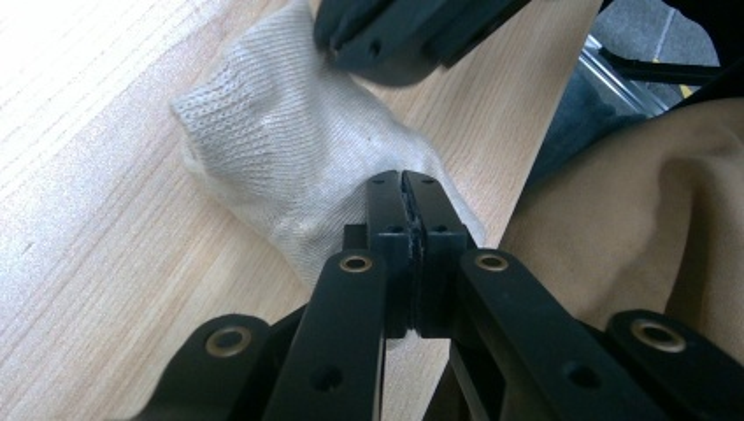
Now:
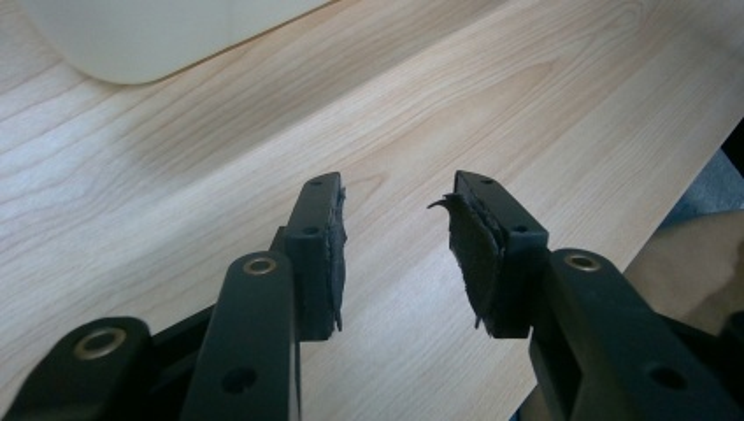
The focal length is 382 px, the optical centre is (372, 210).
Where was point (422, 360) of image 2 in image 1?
out of view
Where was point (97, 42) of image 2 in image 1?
out of view
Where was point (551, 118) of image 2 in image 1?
hidden
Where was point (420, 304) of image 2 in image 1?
out of view
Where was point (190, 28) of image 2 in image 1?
out of view
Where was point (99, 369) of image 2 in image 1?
on the gripper
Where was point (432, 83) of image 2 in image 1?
out of view
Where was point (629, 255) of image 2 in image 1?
hidden
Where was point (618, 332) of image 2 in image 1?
on the gripper
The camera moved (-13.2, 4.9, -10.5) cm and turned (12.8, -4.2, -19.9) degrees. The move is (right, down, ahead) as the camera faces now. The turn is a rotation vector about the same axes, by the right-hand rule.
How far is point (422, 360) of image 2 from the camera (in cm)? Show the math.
In image 1: out of view, so can't triangulate
Estimated depth ≈ 16.8 cm
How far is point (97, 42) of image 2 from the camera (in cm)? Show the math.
In image 1: out of view, so can't triangulate
Estimated depth ≈ 14.1 cm
